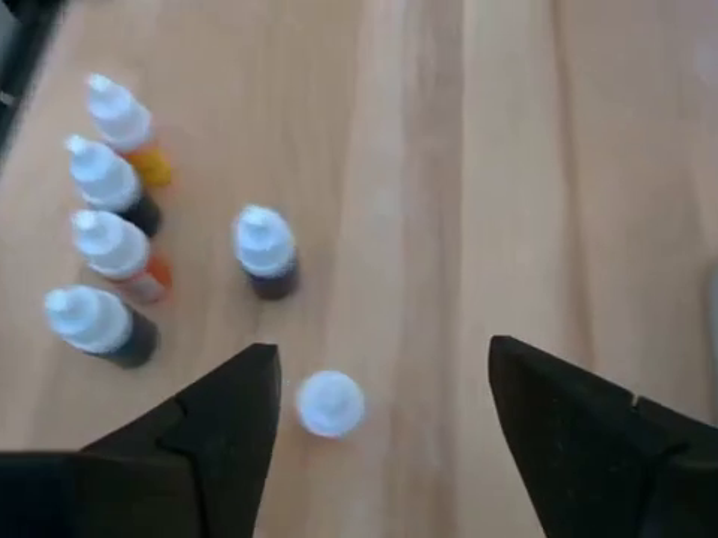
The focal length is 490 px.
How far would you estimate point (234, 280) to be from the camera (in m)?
0.176

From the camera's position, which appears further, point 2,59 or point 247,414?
point 2,59

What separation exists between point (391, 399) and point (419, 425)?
1.2 centimetres

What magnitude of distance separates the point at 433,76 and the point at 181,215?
0.400ft

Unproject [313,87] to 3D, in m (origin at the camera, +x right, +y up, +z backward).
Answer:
(-0.020, 0.078, -0.208)

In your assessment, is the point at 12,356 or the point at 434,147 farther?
the point at 434,147

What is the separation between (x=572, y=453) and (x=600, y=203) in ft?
0.472

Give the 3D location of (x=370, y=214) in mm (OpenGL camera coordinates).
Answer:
(4, 21, -188)

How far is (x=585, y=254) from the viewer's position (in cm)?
18.7

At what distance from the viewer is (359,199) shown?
190mm

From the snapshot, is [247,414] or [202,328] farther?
[202,328]

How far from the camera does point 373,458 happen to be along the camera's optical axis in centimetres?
15.7

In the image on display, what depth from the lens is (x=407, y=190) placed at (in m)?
0.193

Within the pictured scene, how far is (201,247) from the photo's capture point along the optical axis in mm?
180

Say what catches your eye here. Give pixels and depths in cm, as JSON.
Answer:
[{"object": "white-capped food coloring vial", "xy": [329, 404], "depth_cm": 12.1}]

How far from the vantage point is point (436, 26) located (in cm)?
22.4

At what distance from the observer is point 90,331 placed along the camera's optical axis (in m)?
0.130
